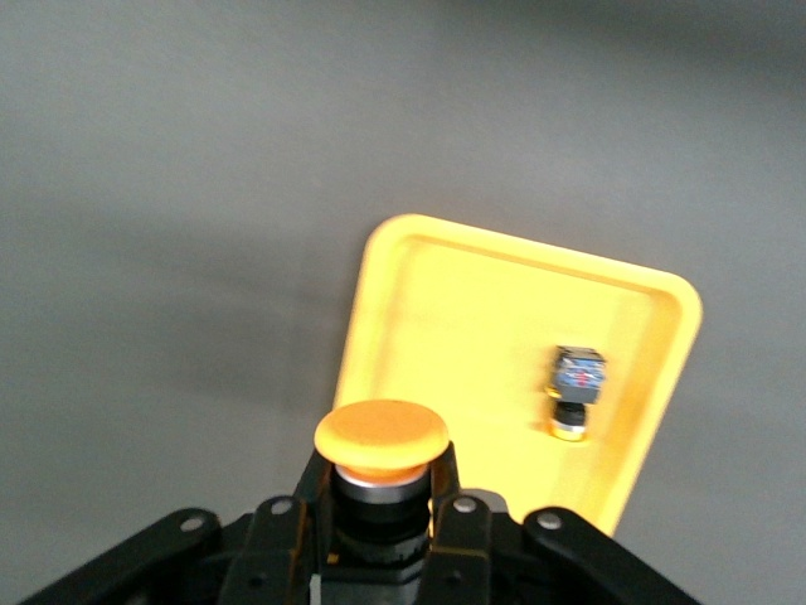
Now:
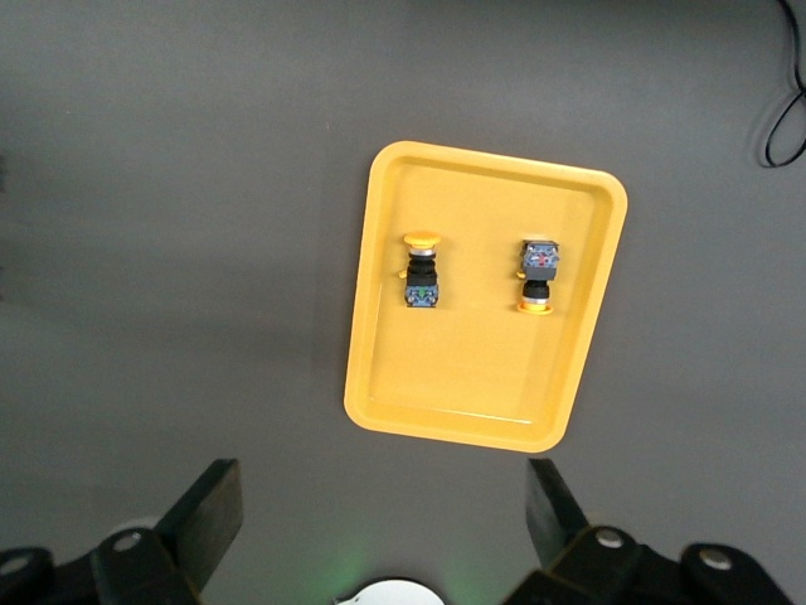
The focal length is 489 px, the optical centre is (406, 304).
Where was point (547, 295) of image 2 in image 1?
[584, 422]
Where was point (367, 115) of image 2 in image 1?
[368, 173]
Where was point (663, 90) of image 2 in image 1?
[757, 173]
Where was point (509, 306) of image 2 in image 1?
[531, 424]
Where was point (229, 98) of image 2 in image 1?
[190, 137]
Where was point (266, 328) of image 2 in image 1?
[220, 424]
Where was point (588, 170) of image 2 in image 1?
[653, 271]
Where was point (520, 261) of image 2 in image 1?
[553, 373]
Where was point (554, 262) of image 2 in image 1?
[598, 382]
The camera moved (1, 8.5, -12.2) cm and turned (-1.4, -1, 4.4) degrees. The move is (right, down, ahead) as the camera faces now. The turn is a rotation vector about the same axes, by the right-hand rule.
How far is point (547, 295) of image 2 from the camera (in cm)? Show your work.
Match in image 1: (584, 422)
Lens distortion: small
Corrected for the turn = (584, 422) rotated by (1.4, 1, -4.4) degrees = (601, 396)
Parallax in y = 396 − 295 = 101 px
Pixels from centre = 396 − 304 = 92 px
Depth = (focal length × move down − pixels from centre × move ahead) / parallax = (489 × 8.5 − 92 × (-12.2)) / 101 = (4156.5 − (-1122.4)) / 101 = 5278.9 / 101 = 52.3 cm
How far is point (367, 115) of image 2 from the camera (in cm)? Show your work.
Match in image 1: (368, 173)
Lens distortion: small
Corrected for the turn = (368, 173) rotated by (1.4, 1, -4.4) degrees = (366, 163)
Parallax in y = 163 − 115 = 48 px
Pixels from centre = 163 − 304 = -141 px
Depth = (focal length × move down − pixels from centre × move ahead) / parallax = (489 × 8.5 − (-141) × (-12.2)) / 48 = (4156.5 − 1720.2) / 48 = 2436.3 / 48 = 50.8 cm
